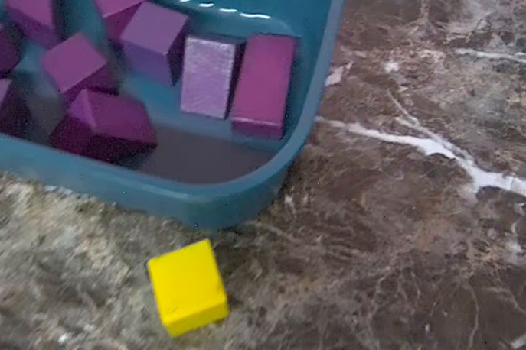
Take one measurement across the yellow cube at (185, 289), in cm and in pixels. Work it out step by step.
Real size ≈ 3.1 cm
Edge pixels: (155, 299), (222, 279)
Size in the image = √((222 - 155)² + (299 - 279)²) = 70 px
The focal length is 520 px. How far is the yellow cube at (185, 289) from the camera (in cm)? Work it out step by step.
Depth = focal length × real size / size in the image = 520 × 3.1 / 70 = 23.0 cm
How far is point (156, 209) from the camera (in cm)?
24.3
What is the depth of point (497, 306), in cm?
24.5
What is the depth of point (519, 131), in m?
0.29
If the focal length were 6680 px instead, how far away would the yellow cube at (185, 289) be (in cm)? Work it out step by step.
Depth = focal length × real size / size in the image = 6680 × 3.1 / 70 = 295.8 cm
